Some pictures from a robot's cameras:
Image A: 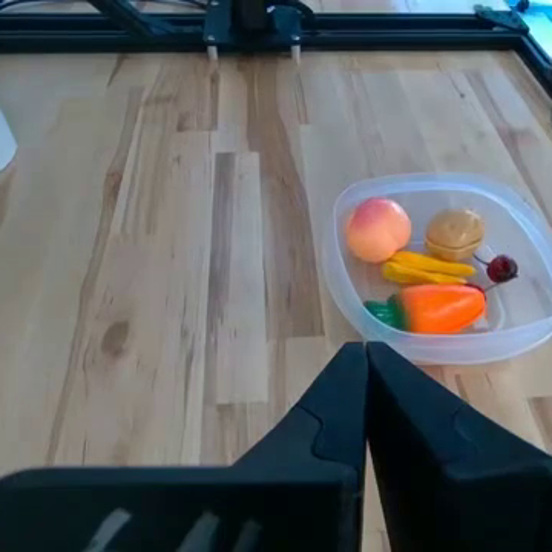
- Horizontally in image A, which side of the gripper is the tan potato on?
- Right.
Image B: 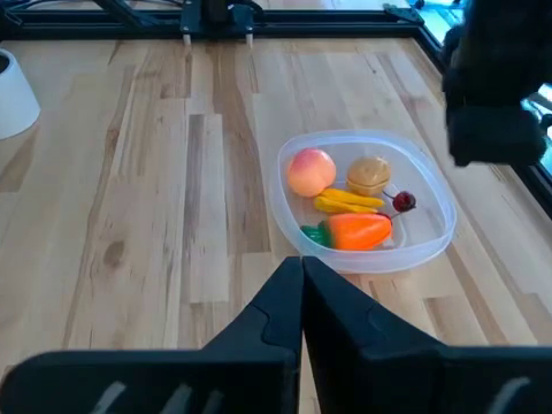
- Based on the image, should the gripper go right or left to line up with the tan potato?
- Right.
